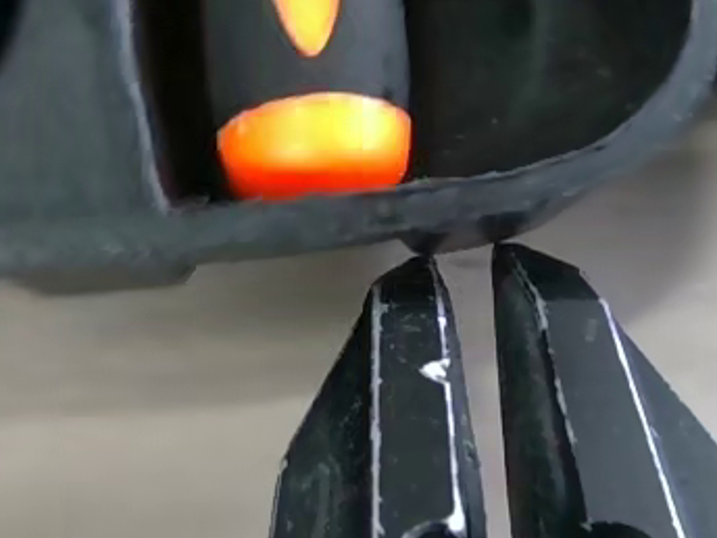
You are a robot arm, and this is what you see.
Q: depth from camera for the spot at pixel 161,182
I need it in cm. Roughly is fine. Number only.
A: 9
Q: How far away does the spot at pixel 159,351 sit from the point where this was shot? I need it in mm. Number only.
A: 106
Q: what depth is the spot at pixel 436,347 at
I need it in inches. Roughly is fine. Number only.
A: 3
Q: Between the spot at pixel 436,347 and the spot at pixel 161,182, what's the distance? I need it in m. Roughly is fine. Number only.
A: 0.03
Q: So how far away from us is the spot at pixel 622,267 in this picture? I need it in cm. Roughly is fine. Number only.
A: 11
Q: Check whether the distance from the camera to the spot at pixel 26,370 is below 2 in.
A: nope
